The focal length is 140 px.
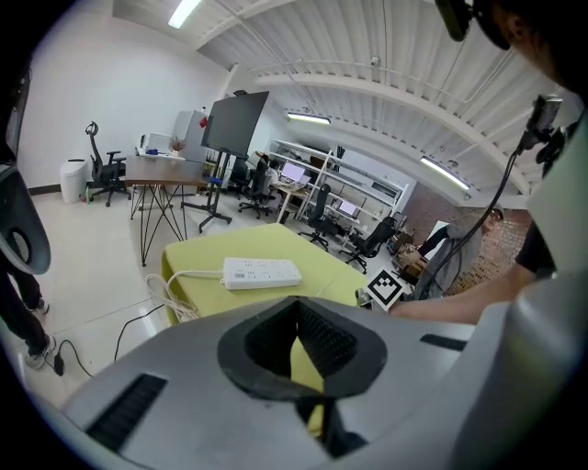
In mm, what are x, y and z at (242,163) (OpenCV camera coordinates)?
(-1326, -1719, 3175)

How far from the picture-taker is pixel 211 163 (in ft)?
7.972

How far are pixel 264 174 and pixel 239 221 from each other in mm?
953

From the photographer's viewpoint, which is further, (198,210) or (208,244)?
(198,210)

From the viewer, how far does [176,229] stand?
137.0 cm

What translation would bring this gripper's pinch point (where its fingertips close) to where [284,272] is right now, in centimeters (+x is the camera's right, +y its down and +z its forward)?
(-3.8, 6.6, 28.6)

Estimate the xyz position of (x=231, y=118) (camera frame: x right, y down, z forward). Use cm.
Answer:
(-71.2, -128.8, 123.8)

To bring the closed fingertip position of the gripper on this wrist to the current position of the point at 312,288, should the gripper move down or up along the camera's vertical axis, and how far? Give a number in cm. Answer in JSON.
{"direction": "down", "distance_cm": 12.8}

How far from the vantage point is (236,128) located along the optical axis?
3.992 ft

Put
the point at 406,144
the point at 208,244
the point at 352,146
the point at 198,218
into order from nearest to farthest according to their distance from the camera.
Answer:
the point at 208,244 < the point at 198,218 < the point at 406,144 < the point at 352,146

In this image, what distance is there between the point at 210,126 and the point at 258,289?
2.268 m

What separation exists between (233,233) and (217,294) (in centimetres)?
28.9

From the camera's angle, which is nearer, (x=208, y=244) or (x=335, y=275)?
(x=208, y=244)

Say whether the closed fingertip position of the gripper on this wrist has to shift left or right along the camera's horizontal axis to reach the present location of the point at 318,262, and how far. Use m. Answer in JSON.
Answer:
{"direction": "right", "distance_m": 0.096}

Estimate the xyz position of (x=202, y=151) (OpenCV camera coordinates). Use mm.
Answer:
(-1630, -1435, 1986)

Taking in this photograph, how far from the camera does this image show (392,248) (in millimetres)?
4756

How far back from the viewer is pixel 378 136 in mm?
2651

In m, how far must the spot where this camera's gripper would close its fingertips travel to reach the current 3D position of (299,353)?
0.216

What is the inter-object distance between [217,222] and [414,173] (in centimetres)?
433.7

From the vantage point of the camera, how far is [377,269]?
9.303 feet

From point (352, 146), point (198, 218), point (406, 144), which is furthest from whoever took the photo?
point (352, 146)

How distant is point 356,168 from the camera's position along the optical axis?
9.623 feet

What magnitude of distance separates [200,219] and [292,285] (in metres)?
1.978

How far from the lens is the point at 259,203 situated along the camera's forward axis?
2928mm

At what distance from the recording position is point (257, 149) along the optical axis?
355.5 cm

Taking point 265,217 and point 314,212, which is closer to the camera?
point 314,212

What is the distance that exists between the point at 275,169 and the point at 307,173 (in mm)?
833
